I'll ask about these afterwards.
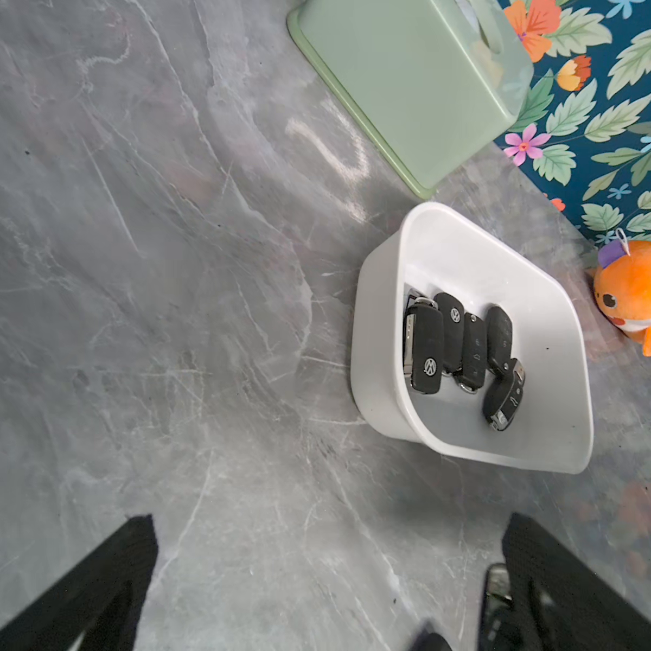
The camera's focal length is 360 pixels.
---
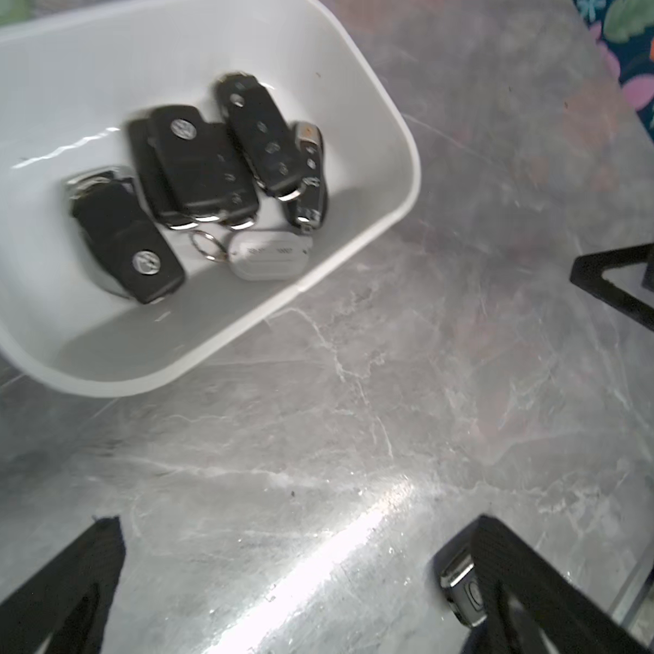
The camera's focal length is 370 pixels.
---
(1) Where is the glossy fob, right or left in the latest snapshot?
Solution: Left
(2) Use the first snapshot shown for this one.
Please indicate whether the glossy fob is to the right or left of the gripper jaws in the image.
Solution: Right
